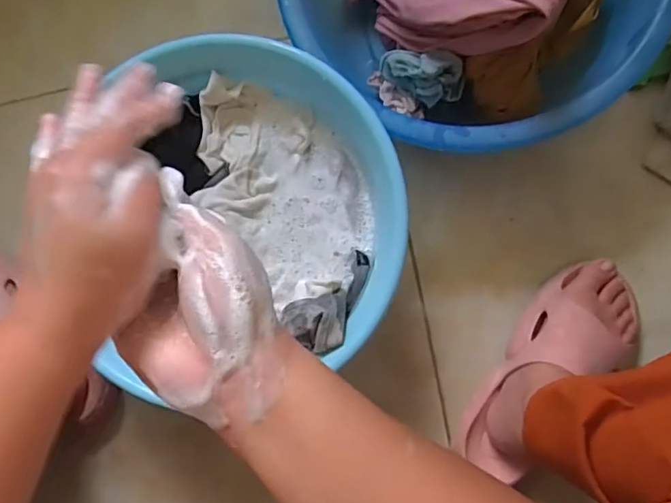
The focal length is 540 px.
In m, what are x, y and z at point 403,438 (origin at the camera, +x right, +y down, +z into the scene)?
(0.031, 0.086, 0.248)

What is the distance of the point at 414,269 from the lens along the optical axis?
1.995ft

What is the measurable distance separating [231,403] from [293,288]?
0.291 metres

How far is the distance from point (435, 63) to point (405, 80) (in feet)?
0.124

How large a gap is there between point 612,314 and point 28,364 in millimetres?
517

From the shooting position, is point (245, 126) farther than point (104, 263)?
Yes

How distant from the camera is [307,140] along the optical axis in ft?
1.784

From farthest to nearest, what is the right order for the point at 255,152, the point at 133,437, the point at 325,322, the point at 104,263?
the point at 133,437 → the point at 255,152 → the point at 325,322 → the point at 104,263

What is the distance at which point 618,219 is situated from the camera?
0.590 metres

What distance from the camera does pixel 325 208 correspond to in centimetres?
54.6

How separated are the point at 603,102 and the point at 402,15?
0.195 metres

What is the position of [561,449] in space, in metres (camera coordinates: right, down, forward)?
(0.173, 0.151, 0.414)

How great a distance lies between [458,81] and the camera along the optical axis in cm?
51.6

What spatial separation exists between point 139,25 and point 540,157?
0.510m

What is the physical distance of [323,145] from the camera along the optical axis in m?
0.546

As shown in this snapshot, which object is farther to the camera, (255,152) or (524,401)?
(255,152)

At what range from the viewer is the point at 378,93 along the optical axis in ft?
1.879

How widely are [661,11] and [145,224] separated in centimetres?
48.6

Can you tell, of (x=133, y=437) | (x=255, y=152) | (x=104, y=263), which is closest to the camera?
(x=104, y=263)

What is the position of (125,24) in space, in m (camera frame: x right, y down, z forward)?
(-0.265, -0.288, 0.669)

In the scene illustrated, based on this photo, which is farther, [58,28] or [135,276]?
[58,28]

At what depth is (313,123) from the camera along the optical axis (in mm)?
546

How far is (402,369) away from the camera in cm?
61.5
